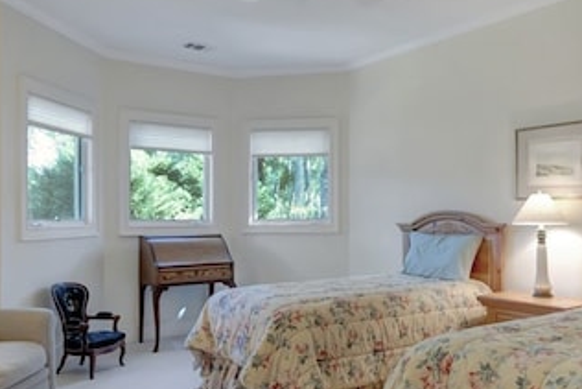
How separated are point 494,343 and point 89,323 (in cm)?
387

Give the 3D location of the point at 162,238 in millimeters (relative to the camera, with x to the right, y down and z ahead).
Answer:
(-1262, 449, 5673)

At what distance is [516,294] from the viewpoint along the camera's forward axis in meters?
4.22

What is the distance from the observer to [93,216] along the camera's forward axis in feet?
17.7

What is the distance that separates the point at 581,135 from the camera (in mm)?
3945

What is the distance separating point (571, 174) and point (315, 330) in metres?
2.20

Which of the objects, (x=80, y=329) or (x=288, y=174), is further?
(x=288, y=174)

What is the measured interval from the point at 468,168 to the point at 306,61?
211cm

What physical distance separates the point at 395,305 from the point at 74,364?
2.91 m

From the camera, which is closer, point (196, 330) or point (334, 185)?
point (196, 330)

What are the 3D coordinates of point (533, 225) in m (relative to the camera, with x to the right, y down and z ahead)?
(1.87, 0.25, 4.24)

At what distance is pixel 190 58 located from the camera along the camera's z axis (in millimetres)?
5829

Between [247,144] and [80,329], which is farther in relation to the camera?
[247,144]

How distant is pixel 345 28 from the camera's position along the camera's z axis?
16.0 ft

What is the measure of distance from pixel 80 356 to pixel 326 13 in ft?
11.3

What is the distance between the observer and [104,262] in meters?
5.50

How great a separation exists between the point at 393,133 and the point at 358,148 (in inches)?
19.7

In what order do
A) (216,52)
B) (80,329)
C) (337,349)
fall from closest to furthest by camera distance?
(337,349) < (80,329) < (216,52)

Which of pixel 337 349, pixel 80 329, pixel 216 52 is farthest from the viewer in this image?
pixel 216 52

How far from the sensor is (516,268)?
439 centimetres

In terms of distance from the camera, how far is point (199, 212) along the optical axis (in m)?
6.17

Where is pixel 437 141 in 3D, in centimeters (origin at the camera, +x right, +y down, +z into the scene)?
(135, -48, 511)

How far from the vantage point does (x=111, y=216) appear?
5579 millimetres
